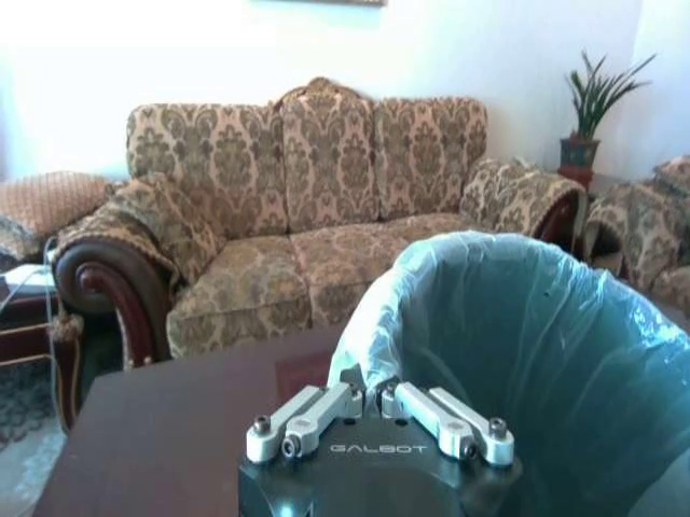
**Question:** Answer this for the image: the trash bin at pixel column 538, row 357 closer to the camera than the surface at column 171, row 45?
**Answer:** Yes.

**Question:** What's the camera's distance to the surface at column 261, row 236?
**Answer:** Around 181.8 cm.

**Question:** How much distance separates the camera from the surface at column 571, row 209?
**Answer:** Around 172.2 cm.

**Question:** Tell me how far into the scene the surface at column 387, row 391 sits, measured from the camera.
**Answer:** Around 18.6 cm.

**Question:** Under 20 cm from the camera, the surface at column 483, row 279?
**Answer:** No.

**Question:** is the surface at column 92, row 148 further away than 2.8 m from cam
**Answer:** No.

